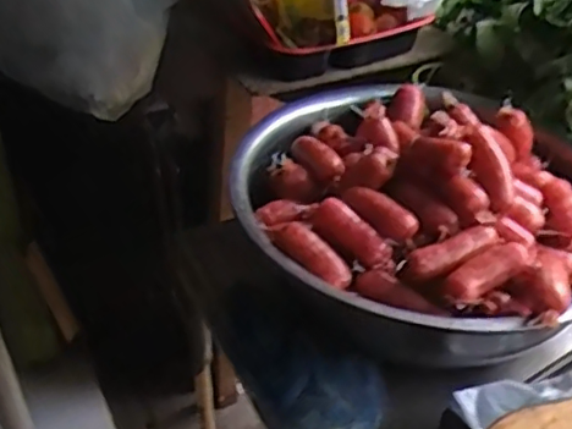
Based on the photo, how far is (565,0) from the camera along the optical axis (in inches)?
31.26

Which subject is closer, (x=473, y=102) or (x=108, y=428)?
(x=473, y=102)

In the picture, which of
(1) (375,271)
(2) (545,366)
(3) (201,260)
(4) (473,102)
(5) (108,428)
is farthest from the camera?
(5) (108,428)

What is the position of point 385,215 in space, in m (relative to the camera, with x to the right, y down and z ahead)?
(0.085, 0.001, 0.615)

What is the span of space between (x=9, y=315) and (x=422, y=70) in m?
0.919

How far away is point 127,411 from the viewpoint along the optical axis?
143.9cm

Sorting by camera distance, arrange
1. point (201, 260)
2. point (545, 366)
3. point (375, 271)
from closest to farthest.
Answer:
1. point (375, 271)
2. point (545, 366)
3. point (201, 260)

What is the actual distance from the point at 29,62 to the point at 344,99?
41.7 cm

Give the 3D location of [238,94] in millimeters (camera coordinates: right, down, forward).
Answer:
(-67, -170, 1015)

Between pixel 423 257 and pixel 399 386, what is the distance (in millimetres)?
127

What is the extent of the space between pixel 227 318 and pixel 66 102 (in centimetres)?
40.5

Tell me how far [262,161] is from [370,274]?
0.208 m

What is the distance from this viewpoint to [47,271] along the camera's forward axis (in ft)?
4.223

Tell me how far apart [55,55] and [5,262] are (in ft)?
1.559

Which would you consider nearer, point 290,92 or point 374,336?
point 374,336

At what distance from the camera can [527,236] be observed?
615mm

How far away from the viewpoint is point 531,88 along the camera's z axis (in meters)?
0.798

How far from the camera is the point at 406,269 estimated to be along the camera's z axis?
0.578 m

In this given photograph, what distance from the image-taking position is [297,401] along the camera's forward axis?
23.64 inches

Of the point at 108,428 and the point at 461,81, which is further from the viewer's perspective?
the point at 108,428

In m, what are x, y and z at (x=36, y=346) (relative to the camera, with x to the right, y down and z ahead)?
(-0.503, 0.266, 1.400)

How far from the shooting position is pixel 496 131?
2.285 feet

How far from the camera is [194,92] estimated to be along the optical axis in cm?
157.9
